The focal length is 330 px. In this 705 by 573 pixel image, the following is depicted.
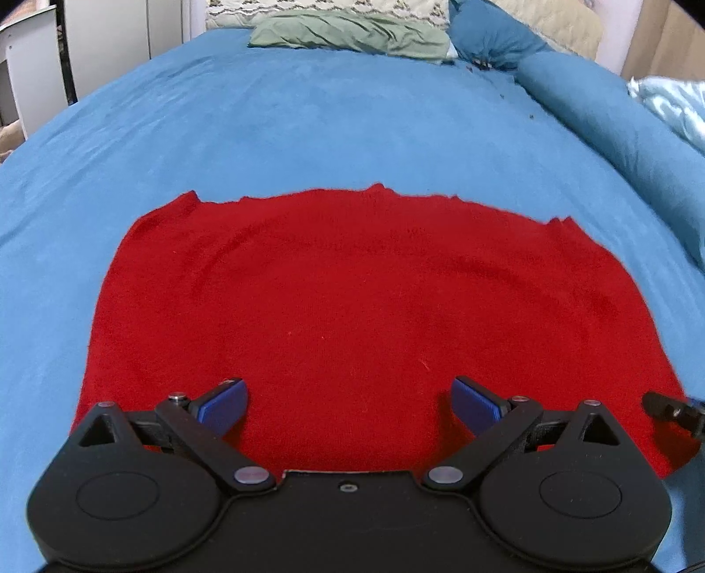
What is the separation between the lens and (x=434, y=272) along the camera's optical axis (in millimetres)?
213

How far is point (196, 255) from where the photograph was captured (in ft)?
0.663

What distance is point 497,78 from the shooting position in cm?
83.6

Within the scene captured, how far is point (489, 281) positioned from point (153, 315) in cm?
21.6

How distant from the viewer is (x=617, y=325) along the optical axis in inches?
7.71

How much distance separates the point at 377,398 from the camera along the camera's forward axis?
0.521 feet

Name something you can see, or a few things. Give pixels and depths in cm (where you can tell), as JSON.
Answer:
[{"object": "blue bedsheet", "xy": [308, 123], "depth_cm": 36.2}, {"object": "rolled blue duvet", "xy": [617, 128]}, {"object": "blue pillow", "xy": [493, 35]}, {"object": "red garment", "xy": [344, 308], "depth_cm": 19.1}, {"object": "green pillow", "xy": [347, 37], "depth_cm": 75.8}]

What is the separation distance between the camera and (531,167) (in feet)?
1.237

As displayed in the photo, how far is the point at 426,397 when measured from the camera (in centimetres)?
16.1

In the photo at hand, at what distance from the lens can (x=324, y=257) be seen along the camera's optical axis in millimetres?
214

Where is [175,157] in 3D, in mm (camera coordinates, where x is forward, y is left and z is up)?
(293, 187, 163)

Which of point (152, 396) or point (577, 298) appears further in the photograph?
point (577, 298)

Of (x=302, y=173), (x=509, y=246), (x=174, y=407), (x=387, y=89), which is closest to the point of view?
(x=174, y=407)

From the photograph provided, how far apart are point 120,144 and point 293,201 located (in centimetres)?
28.3

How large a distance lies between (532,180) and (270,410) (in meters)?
0.397

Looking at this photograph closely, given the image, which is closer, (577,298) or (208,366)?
(208,366)

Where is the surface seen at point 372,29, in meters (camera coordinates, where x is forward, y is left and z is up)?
(0.749, -0.071, 0.867)

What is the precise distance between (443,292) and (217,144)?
0.288 meters
